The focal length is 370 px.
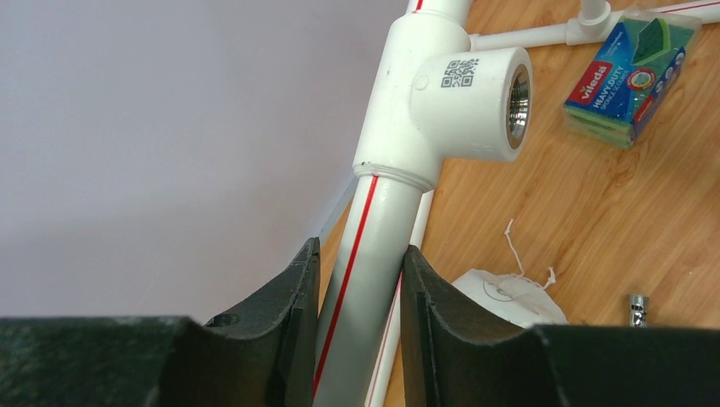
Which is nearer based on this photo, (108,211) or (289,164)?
(108,211)

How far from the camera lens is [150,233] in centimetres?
49.2

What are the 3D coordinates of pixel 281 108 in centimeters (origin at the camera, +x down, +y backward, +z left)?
(-14.3, -52.8, 12.3)

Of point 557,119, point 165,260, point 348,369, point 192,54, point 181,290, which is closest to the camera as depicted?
point 348,369

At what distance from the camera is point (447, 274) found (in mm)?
521

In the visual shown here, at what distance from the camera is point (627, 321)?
15.30 inches

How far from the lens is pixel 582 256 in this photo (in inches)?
16.91

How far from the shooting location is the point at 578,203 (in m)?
0.447

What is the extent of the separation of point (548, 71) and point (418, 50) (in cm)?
47.5

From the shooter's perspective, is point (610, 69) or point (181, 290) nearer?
point (610, 69)

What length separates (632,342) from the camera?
0.034m

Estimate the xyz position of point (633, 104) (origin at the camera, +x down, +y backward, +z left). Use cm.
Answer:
(-10.9, -38.4, -28.3)

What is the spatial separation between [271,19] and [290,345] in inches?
18.92

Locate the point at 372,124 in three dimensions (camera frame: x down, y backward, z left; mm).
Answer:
(-28, -125, -2)

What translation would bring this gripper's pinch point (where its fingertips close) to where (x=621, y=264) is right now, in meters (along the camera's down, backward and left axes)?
(0.046, -0.256, -0.286)

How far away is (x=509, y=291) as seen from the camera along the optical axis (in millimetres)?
416

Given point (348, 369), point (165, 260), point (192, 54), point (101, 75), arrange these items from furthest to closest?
point (165, 260), point (192, 54), point (101, 75), point (348, 369)

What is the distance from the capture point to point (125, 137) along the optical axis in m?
0.420

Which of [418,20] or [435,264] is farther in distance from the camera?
[435,264]

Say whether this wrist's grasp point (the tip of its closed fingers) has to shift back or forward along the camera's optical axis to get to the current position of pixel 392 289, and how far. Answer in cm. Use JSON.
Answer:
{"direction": "back", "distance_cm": 2.1}

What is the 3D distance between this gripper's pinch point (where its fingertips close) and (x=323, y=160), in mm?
489

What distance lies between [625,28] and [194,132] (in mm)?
526

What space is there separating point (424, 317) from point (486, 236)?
1.438 ft

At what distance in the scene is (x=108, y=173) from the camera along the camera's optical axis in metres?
0.427

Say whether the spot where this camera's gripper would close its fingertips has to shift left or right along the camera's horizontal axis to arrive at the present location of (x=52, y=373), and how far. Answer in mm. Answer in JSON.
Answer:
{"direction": "left", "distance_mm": 26}

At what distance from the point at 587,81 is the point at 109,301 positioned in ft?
2.203

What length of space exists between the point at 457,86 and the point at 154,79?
16.43 inches
